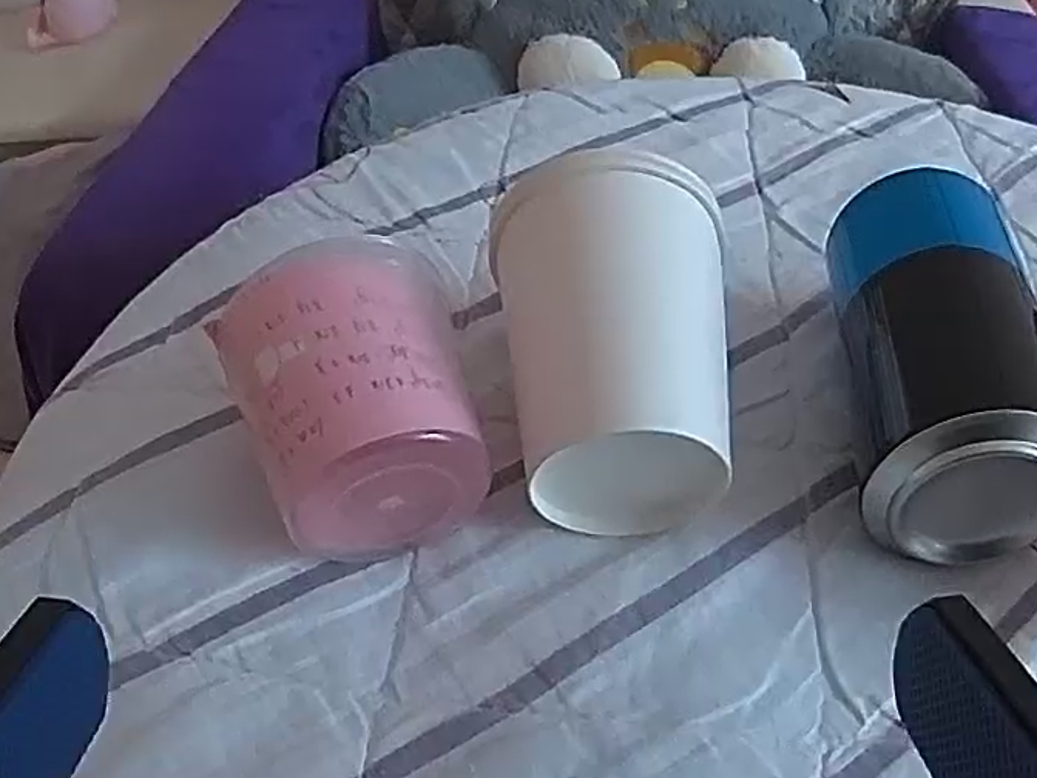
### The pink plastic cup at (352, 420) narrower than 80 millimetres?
yes

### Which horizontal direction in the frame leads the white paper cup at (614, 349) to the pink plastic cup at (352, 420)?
left

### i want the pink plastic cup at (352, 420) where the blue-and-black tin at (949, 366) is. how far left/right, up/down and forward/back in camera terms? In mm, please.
right by 150, up by 12 and back by 1

